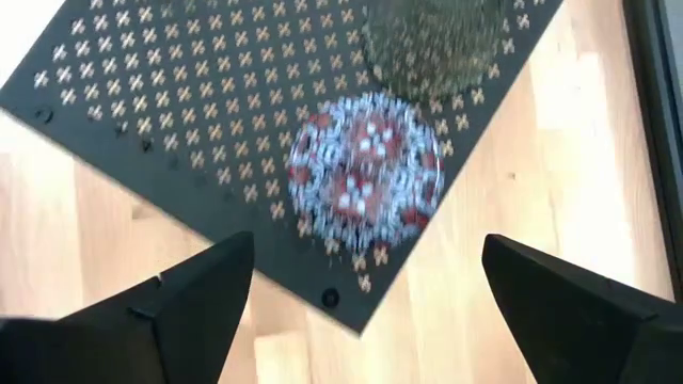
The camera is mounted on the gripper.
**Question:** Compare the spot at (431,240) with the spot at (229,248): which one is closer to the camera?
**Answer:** The spot at (229,248).

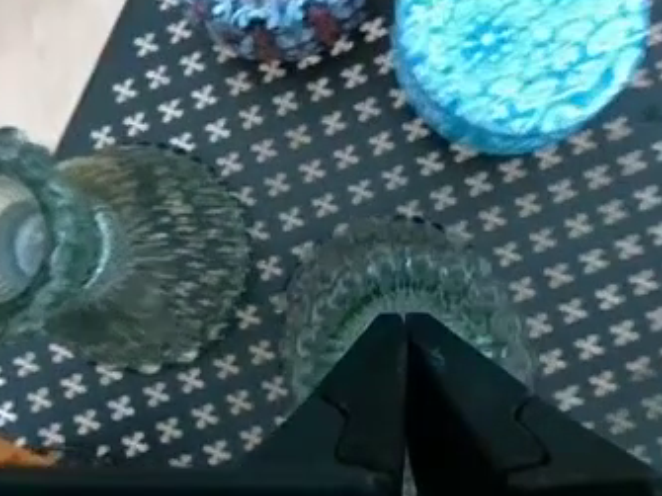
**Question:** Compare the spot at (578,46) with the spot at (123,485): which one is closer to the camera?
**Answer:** The spot at (123,485).

